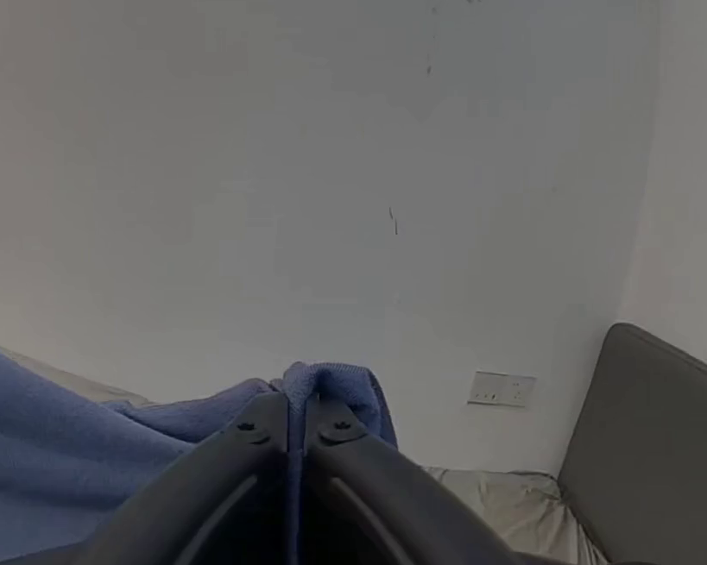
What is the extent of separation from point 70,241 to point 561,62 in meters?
1.433

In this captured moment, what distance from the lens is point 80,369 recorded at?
128.8 cm

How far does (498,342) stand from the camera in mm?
1277

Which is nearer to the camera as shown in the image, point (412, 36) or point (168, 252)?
point (412, 36)

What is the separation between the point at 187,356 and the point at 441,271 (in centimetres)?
70.8

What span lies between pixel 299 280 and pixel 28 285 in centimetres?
81.5

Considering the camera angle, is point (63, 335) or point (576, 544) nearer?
point (576, 544)

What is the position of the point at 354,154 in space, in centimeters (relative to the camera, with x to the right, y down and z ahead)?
(0.4, -31.3, 117.8)

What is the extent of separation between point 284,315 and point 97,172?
637mm

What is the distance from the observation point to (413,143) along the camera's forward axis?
1174mm

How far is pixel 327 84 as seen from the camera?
114.1 cm

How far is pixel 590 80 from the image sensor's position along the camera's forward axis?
114.3 centimetres

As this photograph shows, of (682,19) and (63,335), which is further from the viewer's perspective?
(63,335)

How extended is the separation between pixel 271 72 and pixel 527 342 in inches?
38.37

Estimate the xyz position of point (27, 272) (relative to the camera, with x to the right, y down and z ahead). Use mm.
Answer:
(-952, 4, 1231)

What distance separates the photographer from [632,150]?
1180 millimetres

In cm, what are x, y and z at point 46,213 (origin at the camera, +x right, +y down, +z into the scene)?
(-86.9, -16.9, 119.7)

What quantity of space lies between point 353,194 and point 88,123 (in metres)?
0.751

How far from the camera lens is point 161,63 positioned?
112.1 centimetres

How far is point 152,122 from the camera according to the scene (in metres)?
1.152

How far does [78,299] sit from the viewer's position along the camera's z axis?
1.246 meters
